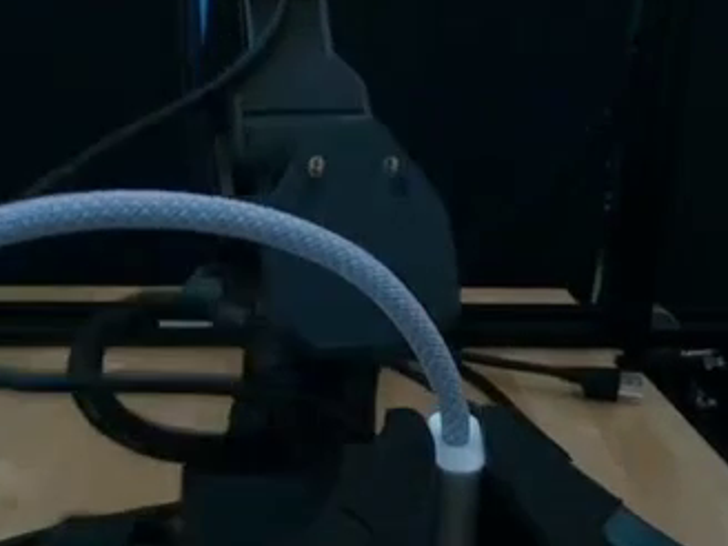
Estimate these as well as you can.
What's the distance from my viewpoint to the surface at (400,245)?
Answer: 22.4 centimetres
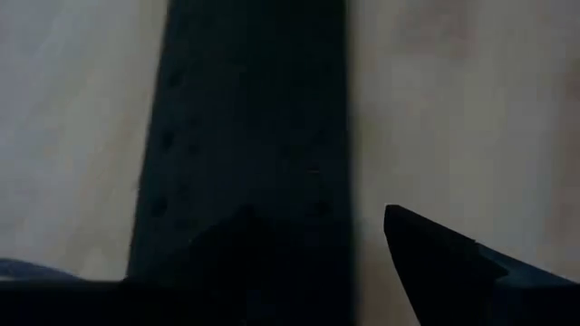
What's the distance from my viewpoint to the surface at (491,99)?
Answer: 15.3 centimetres
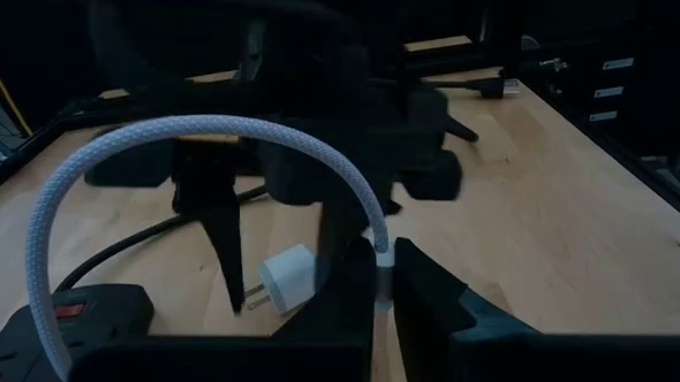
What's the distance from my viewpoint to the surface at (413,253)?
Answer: 9.3 centimetres
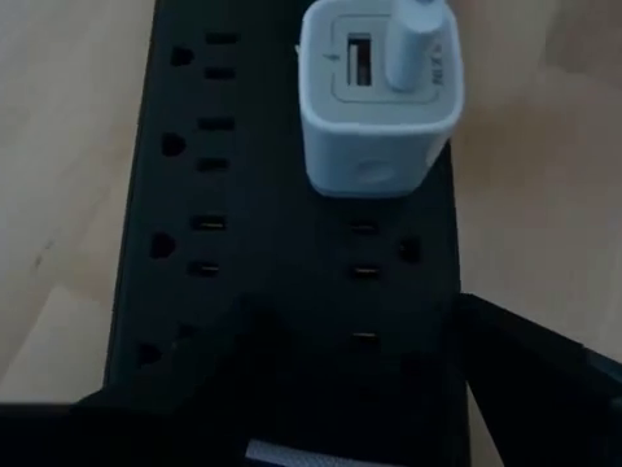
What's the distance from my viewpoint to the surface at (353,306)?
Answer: 10.4 centimetres
